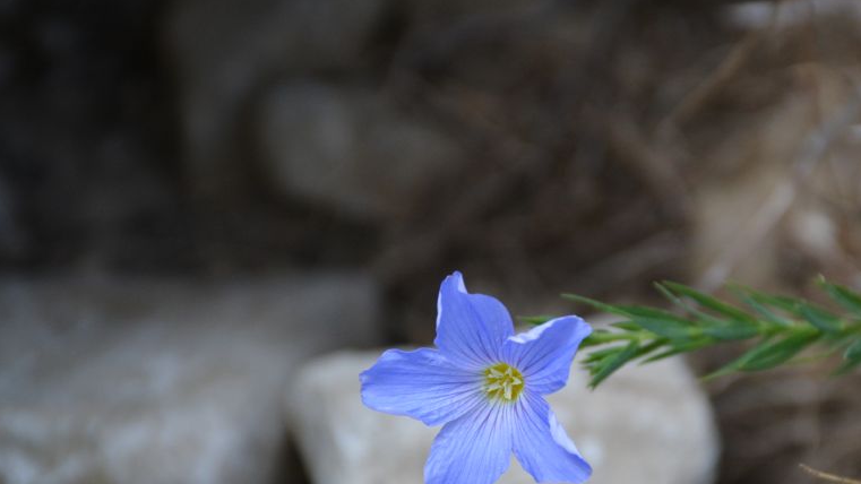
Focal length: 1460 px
Input: How far away does the flower petal at 421,386 sit from the point where this was shot?
(1) 119 millimeters
(2) 176 millimeters
Output: (2) 176 millimeters
Input: the blue flower, width
(1) 28 millimeters
(2) 13 millimeters
Output: (1) 28 millimeters
Input: Where along the depth axis is the blue flower, counting from the camera?
(1) 128 millimeters
(2) 184 millimeters
Output: (2) 184 millimeters
